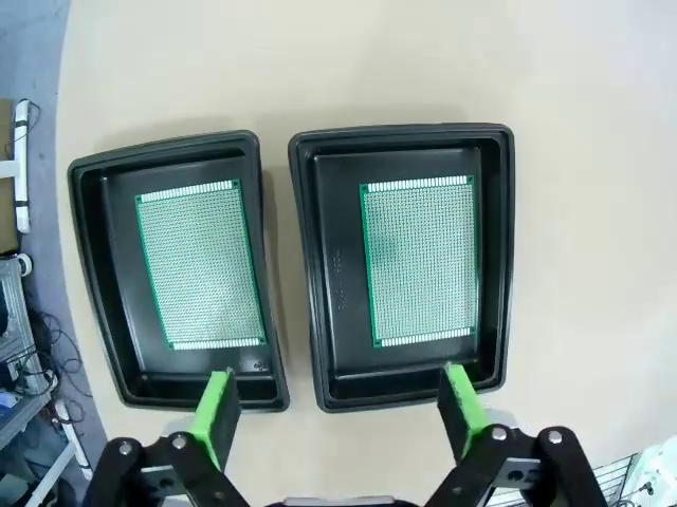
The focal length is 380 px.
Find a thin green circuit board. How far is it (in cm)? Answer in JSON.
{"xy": [419, 222], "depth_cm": 25.2}
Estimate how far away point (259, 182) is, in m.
0.22
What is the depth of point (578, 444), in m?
0.09
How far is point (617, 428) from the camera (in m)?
0.32
